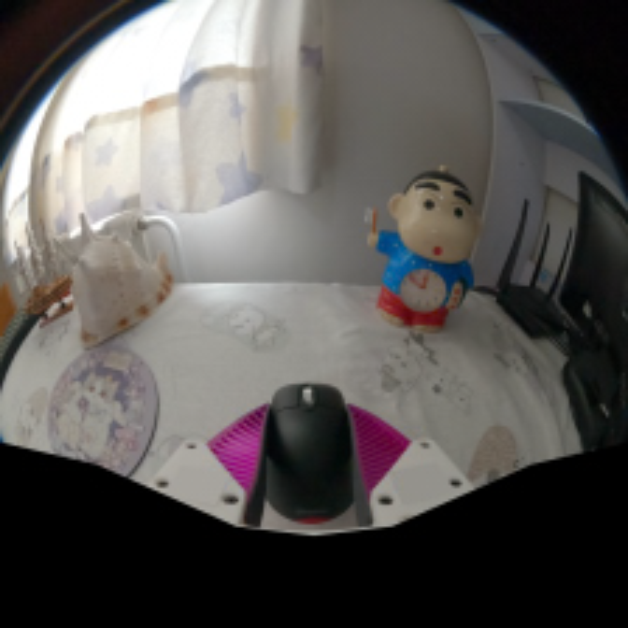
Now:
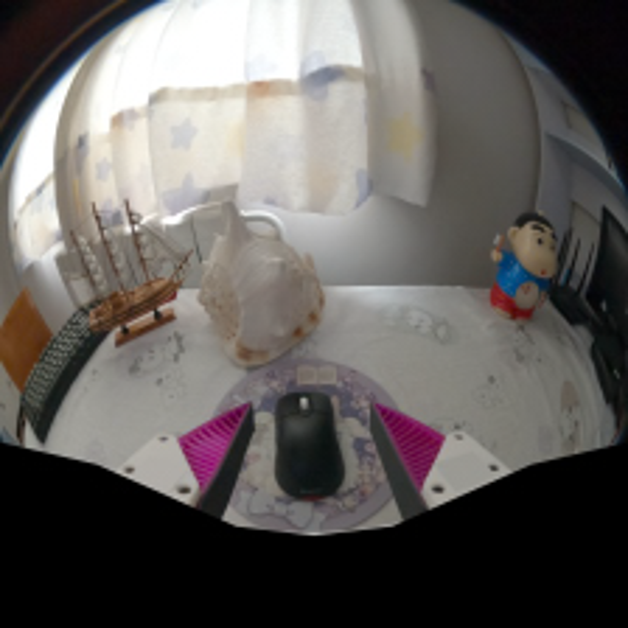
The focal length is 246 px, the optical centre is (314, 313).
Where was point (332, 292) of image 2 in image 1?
[181, 289]
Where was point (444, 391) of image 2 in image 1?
[218, 404]
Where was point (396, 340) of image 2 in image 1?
[202, 339]
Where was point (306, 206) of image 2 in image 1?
[185, 207]
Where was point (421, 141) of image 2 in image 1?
[298, 122]
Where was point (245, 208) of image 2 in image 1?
[146, 214]
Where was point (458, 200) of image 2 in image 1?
[369, 188]
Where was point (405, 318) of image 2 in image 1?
[229, 316]
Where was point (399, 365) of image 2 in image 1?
[186, 365]
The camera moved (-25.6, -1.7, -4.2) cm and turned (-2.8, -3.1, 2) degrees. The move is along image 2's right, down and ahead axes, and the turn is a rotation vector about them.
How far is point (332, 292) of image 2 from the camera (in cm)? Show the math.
Match in image 1: (181, 289)
Lens distortion: too large to triangulate
Estimated depth ≈ 44.7 cm
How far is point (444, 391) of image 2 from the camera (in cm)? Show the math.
Match in image 1: (218, 404)
Lens distortion: too large to triangulate
Estimated depth ≈ 28.1 cm
